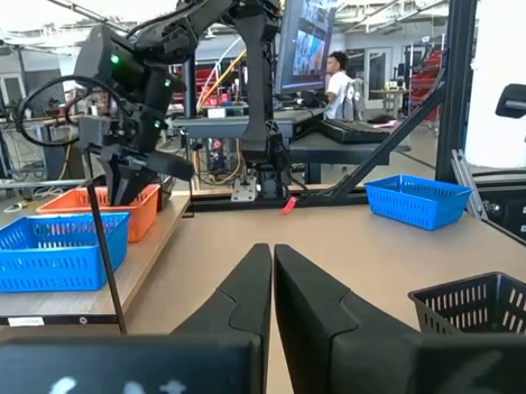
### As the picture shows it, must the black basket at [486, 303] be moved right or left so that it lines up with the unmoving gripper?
left

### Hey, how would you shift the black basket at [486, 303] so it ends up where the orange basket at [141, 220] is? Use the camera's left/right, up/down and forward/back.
left 39.3 cm, up 7.3 cm and forward 16.7 cm

